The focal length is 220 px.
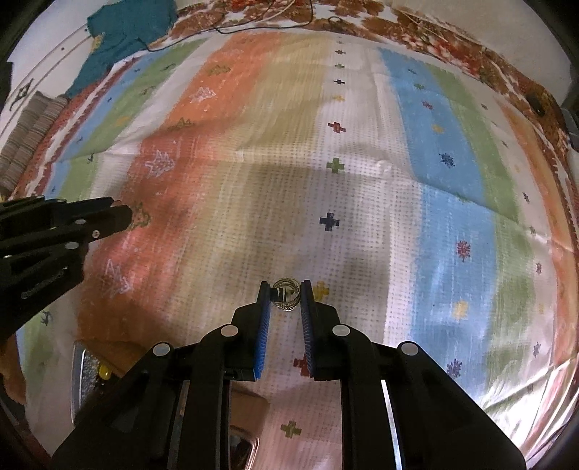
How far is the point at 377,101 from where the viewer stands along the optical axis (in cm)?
23.8

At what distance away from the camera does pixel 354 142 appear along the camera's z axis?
208 mm

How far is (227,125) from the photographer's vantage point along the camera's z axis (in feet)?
0.733

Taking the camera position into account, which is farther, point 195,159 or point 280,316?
point 195,159

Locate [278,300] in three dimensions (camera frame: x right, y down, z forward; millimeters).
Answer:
(-7, 44, 150)

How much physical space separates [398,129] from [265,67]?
0.219 metres

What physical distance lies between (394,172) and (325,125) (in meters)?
0.089

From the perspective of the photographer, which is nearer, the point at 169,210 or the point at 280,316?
the point at 280,316

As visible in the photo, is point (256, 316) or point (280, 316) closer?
point (256, 316)

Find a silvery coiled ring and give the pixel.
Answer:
(286, 299)

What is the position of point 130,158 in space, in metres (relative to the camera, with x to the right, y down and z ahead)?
(-0.194, -0.095, 0.211)

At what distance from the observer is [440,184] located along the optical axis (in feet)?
0.632

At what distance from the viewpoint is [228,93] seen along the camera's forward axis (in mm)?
249

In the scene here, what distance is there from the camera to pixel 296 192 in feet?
0.627

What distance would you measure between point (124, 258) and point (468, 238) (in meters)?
0.340

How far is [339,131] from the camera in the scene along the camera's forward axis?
0.214 meters

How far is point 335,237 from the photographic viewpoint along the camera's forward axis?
17.6cm

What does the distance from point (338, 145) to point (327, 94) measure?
0.099m
